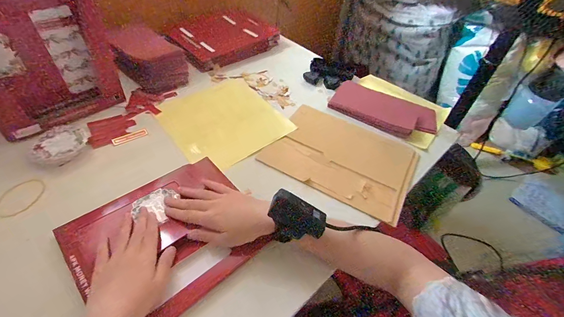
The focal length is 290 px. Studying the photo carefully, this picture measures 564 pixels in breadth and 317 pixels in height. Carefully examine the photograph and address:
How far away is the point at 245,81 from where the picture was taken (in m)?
0.68

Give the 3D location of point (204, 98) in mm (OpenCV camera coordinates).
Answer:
(-172, -132, 636)

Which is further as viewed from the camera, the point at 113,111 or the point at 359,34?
the point at 359,34

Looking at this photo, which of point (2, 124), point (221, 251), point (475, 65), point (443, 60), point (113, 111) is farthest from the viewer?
point (443, 60)

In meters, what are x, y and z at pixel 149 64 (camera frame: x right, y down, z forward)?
(-0.284, -0.202, 0.618)

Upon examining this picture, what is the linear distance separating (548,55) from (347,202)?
44.95 inches

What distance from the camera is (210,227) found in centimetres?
39.6

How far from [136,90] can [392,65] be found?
1208 mm

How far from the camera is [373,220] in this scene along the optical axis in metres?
0.46

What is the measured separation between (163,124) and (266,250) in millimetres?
335

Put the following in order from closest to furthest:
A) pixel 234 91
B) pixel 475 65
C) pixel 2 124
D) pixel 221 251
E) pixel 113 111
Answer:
1. pixel 221 251
2. pixel 2 124
3. pixel 113 111
4. pixel 234 91
5. pixel 475 65

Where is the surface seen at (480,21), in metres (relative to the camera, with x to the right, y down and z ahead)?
(0.826, -0.569, 1.197)

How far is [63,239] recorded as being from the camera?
373 millimetres

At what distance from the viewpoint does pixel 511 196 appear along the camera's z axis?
3.816 ft

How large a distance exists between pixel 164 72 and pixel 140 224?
369mm

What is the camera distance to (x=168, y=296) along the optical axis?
13.25 inches

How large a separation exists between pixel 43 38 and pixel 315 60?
1.794 feet

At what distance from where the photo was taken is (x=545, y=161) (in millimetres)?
1254

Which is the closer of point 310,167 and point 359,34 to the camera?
point 310,167

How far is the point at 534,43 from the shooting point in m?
1.02

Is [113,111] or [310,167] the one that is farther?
[113,111]

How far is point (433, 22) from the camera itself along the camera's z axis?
4.096ft

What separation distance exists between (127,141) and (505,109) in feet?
4.88
